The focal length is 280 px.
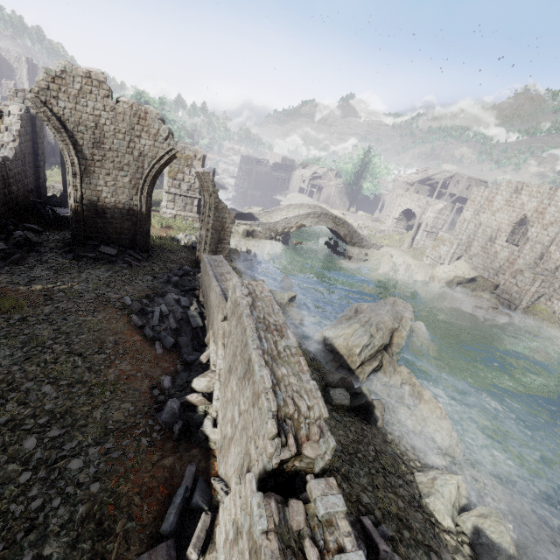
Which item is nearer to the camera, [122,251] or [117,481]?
[117,481]

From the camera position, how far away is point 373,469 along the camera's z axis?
6.94 meters

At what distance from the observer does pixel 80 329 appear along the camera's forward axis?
826 cm

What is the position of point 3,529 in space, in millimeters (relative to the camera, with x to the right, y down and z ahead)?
(-3865, 3497, 3920)

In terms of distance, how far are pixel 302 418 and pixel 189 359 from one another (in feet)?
17.7

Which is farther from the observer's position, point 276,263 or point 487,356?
point 276,263

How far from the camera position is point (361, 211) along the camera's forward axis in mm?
60000

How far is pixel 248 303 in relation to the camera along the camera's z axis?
5.90 meters

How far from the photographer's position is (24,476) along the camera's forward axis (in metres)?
4.55

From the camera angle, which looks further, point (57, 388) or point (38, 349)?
point (38, 349)

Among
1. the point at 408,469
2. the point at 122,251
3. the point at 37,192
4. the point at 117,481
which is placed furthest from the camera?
the point at 37,192

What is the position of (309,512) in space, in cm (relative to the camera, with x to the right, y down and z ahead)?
(29, 227, 273)

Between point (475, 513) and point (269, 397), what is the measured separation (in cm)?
707

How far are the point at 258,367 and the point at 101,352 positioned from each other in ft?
18.8

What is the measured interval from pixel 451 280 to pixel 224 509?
3043 cm

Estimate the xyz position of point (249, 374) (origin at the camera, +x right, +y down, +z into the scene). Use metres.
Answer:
(-0.47, 1.49, 4.39)

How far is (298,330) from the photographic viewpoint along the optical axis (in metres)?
14.6

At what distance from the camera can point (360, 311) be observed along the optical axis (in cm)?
1596

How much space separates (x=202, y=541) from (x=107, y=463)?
7.47 ft

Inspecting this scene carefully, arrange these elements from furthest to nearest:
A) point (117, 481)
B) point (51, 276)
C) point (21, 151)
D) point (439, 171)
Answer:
point (439, 171)
point (21, 151)
point (51, 276)
point (117, 481)

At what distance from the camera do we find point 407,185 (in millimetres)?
48688

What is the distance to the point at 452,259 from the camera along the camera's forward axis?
31984 mm

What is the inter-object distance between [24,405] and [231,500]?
204 inches
